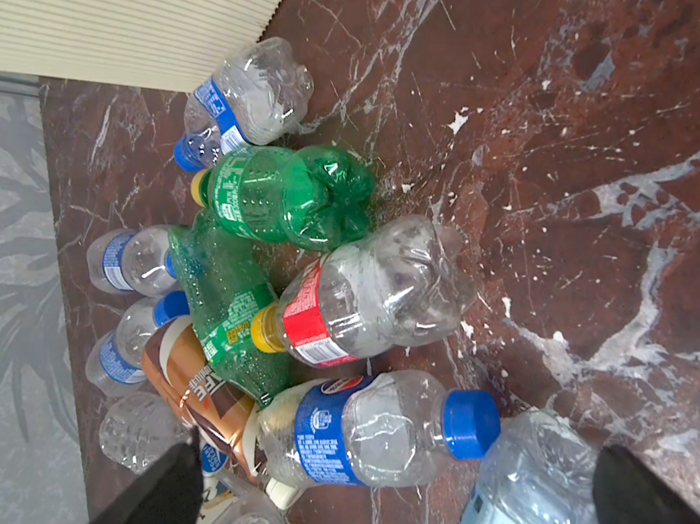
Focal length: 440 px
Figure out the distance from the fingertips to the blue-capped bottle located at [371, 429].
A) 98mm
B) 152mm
B

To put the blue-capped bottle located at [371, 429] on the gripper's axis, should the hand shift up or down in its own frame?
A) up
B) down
B

